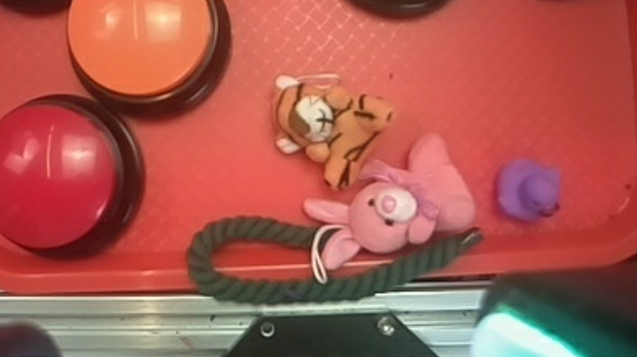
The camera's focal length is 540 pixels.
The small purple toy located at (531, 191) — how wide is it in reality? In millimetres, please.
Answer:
about 31 millimetres
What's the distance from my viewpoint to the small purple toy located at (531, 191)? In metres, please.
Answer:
about 0.274 metres
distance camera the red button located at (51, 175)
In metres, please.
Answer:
about 0.256 metres
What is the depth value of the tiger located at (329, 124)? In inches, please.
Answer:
about 10.2 inches
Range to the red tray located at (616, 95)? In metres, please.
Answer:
about 0.294 metres
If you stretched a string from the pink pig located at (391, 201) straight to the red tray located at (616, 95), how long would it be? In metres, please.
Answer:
about 0.150 metres
